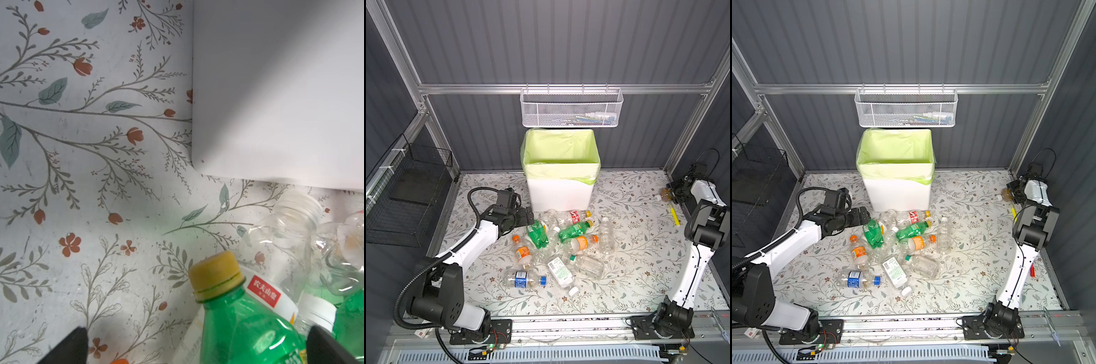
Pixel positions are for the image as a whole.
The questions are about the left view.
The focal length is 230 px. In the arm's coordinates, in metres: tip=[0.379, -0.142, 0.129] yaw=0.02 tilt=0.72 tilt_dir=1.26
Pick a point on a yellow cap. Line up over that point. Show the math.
Yellow cap: pixel (217, 276)
Going straight down, the gripper lands at: (156, 299)
Offset right in the picture ≈ 0.020 m
Offset up in the picture ≈ 0.023 m
Picture right, in the arm's axes = (cos(yaw), sin(yaw)) = (cos(0.02), sin(0.02)) = (1.000, 0.020)
Picture up, in the arm's axes = (-sin(yaw), cos(yaw)) = (-0.020, 1.000)
Move = offset right × picture right + offset up × picture up = 0.020 × (1.000, 0.020) + 0.023 × (-0.020, 1.000) = (0.020, 0.023) m
Goal = tip + move = (0.379, -0.142) + (0.020, 0.023) = (0.399, -0.119) m
Distance to move = √(0.020² + 0.023²) = 0.030 m
Lined up before moving (within 0.02 m)? 0.030 ≥ 0.02, so no
